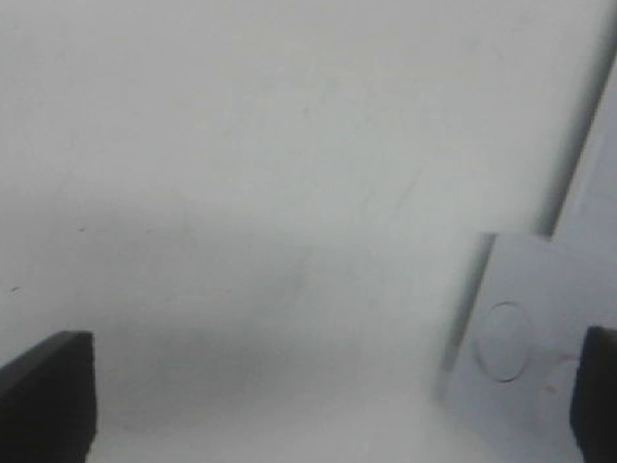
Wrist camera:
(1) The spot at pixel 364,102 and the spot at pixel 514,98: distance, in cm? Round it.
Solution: 8 cm
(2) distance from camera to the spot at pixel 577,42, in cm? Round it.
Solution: 32 cm
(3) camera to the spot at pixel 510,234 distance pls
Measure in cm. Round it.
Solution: 32 cm
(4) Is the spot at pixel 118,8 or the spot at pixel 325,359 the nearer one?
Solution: the spot at pixel 118,8
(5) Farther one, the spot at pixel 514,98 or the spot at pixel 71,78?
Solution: the spot at pixel 514,98
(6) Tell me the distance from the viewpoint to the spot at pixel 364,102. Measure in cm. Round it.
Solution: 29 cm
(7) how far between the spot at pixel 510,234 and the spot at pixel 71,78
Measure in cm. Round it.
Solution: 21 cm
